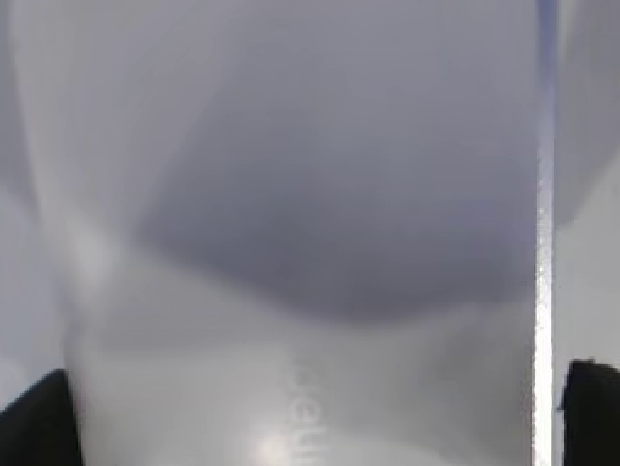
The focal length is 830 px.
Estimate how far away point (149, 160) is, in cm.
9.9
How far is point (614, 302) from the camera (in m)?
0.155
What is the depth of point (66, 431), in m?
0.106
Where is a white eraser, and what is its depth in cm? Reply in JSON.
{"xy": [282, 207], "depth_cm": 10.0}
